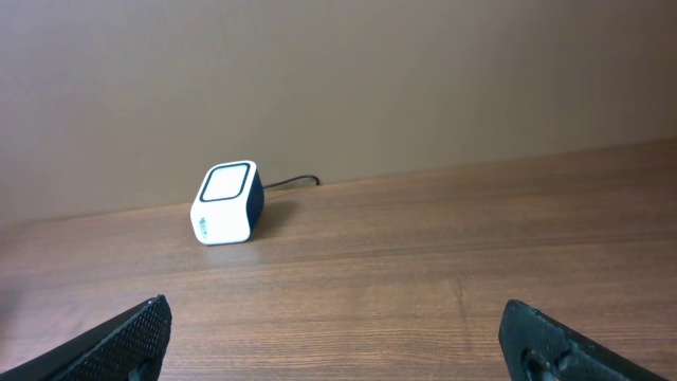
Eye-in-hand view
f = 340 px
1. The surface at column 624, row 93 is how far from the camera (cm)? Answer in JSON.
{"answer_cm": 52.9}
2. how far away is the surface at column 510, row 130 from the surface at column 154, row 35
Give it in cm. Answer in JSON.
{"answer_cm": 61.0}
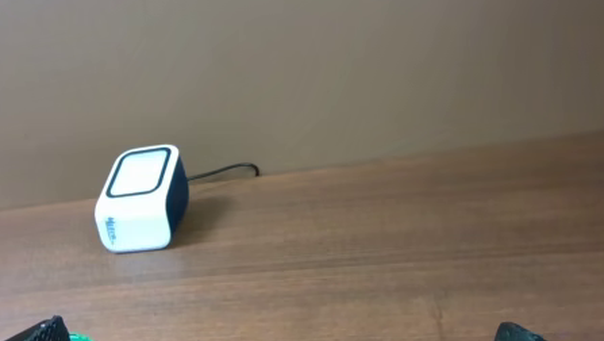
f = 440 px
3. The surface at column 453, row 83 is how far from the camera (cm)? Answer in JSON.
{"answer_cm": 58.0}
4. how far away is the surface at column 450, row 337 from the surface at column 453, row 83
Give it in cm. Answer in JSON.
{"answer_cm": 35.9}
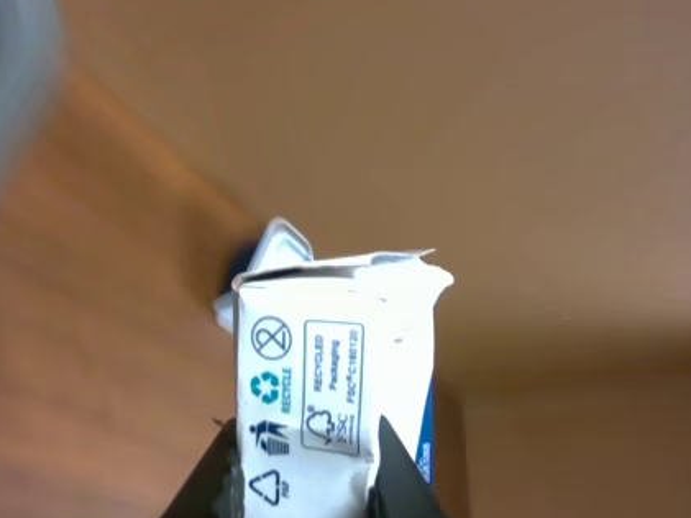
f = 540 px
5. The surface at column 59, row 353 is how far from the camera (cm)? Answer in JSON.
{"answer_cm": 45.1}
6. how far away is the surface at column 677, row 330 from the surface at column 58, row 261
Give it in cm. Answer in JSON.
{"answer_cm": 92.2}
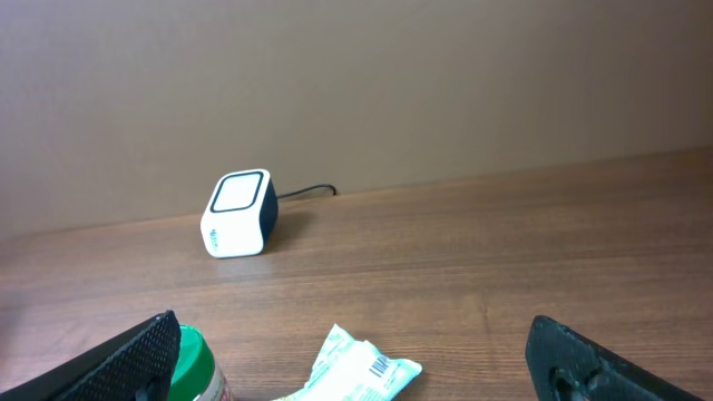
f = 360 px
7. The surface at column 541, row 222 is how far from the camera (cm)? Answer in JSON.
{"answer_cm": 45.5}
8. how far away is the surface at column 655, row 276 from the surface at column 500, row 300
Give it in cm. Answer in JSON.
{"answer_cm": 14.5}
